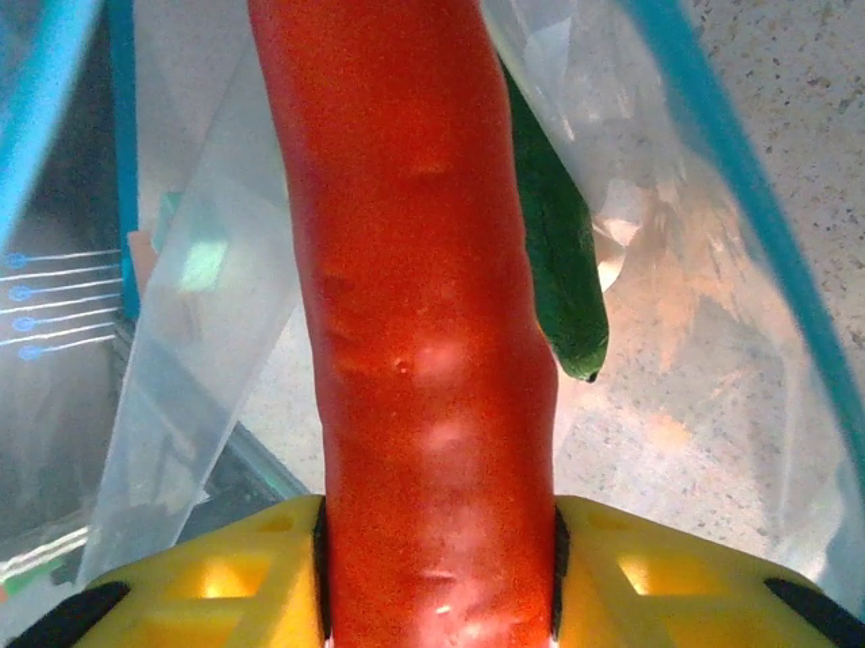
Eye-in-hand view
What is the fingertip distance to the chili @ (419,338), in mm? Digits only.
42
